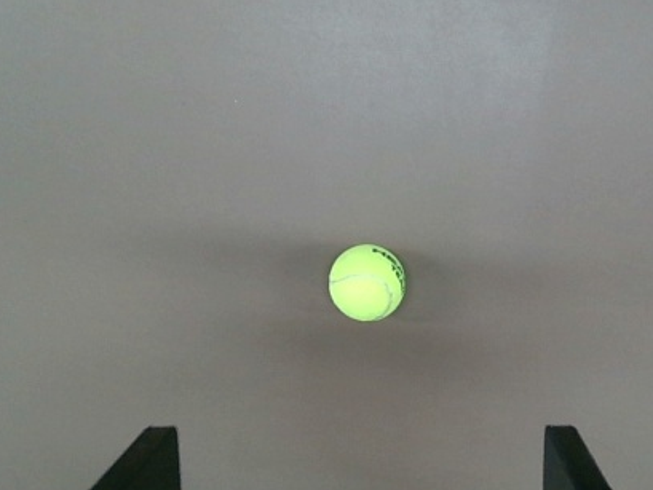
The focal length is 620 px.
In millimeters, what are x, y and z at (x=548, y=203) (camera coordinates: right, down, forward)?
(199, -37, 536)

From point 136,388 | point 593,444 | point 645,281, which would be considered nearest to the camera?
point 645,281

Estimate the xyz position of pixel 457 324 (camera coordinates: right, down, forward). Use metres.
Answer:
(0.122, 0.074, 0.572)

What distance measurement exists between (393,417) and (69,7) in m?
0.472

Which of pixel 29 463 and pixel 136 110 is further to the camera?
pixel 29 463

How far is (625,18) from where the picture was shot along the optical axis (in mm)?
492

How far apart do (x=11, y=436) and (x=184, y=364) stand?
0.190m

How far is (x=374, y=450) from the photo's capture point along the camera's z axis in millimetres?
611

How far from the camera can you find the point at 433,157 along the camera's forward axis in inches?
21.27

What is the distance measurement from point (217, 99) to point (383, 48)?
15.3 centimetres

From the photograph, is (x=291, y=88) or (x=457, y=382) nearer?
(x=291, y=88)

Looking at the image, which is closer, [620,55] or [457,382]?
[620,55]

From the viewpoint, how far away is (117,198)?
23.06 inches

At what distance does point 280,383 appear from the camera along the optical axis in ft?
1.990

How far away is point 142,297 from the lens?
60.4 centimetres

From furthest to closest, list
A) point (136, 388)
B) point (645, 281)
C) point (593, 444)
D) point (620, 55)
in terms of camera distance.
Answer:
point (136, 388), point (593, 444), point (645, 281), point (620, 55)

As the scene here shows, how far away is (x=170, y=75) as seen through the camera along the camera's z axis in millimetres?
554

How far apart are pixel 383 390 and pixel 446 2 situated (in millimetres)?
359

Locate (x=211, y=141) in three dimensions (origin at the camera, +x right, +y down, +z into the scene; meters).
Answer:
(-0.101, -0.093, 0.563)

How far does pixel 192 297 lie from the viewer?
598mm

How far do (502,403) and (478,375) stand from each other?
36 mm

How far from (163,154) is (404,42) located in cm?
23.6

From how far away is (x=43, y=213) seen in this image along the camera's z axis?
59.8 cm
